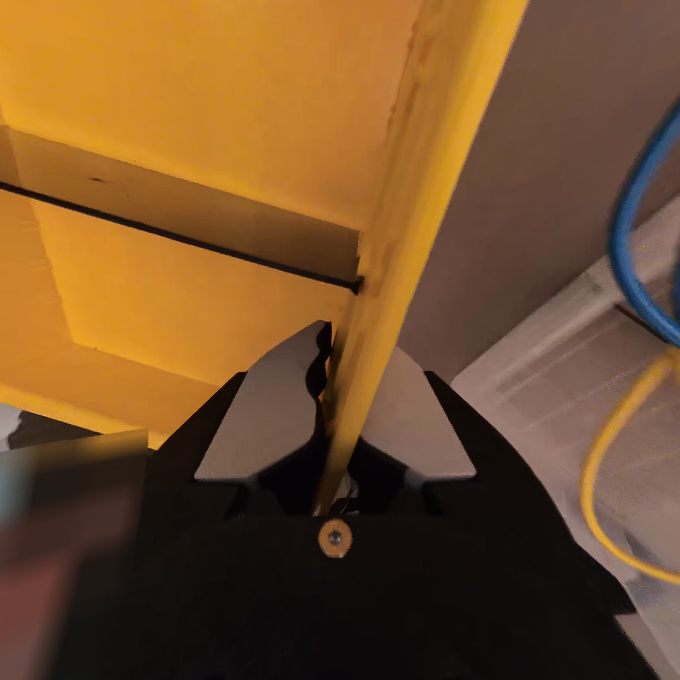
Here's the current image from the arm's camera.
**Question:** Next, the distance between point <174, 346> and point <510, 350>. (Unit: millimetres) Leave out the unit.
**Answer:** 269

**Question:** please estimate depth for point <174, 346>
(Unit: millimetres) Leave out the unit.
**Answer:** 198

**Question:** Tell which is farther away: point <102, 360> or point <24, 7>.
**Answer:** point <102, 360>

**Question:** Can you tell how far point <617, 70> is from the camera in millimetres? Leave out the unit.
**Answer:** 162

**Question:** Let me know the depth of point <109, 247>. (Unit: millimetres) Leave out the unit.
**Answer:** 167

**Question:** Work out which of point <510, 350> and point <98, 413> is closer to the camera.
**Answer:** point <98, 413>

